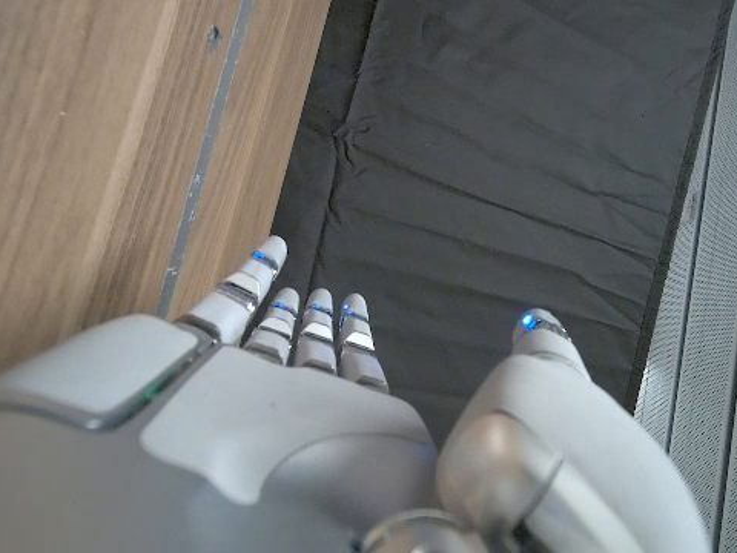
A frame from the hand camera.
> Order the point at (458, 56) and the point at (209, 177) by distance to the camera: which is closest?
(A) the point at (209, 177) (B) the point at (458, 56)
A
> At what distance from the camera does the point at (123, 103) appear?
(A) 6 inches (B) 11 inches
A
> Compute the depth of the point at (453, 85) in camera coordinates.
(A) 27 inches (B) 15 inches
A
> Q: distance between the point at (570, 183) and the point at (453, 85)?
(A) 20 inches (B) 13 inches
B
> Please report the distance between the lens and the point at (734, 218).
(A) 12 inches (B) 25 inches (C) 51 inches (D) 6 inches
C
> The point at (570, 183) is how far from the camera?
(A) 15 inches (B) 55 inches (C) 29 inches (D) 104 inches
C
